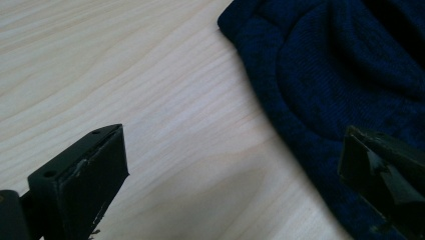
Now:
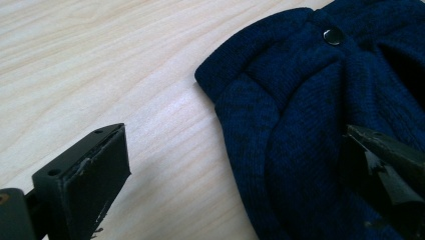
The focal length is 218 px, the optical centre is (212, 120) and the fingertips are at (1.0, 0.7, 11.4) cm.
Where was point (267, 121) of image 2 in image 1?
[275, 41]
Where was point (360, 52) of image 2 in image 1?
out of view
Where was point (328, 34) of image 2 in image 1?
out of view
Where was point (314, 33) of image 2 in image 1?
out of view
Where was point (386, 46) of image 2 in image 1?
out of view
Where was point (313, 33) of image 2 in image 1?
out of view
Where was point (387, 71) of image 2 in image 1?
[362, 7]
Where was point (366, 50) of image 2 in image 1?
out of view
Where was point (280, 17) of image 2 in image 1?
out of view
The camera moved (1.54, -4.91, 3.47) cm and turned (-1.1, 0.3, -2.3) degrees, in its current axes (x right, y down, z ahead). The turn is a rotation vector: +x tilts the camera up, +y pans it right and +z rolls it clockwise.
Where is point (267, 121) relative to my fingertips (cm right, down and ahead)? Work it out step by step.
Same point in image 1: (275, 41)
Lens distortion: small
With the camera's turn undone = (275, 41) rotated by (1.1, -0.3, 2.3) degrees = (277, 39)
Parallax in y = 39 - 121 = -82 px
Pixels from centre = 39 - 120 = -81 px
Depth = (focal length * move down - pixels from centre * move ahead) / parallax = (218 * (-4.91) - (-81) * 3.47) / (-82) = (-1070.38 - (-281.07)) / (-82) = -789.31 / (-82) = 9.6 cm
Right of the camera = (x - centre x) * depth / focal length = (267 - 212) * 9.6 / 218 = 2.4 cm
Down from the camera = (y - centre y) * depth / focal length = (121 - 120) * 9.6 / 218 = 0.0 cm
Offset = (right, down, depth) - fingertips = (2.4, 0.0, 9.6) - (1.0, 0.7, 11.4) = (1.4, -0.7, -1.8) cm
Between the fingers? maybe
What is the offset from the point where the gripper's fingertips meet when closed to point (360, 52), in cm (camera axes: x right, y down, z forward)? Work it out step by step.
Same point in image 1: out of view, so can't triangulate
Estimated depth ≈ 10.8 cm
Right of the camera = (x - centre x) * depth / focal length = (360 - 212) * 10.8 / 218 = 7.3 cm
Down from the camera = (y - centre y) * depth / focal length = (52 - 120) * 10.8 / 218 = -3.4 cm
Offset = (right, down, depth) - fingertips = (7.3, -3.4, 10.8) - (1.0, 0.7, 11.4) = (6.3, -4.1, -0.6) cm
Between the fingers? no
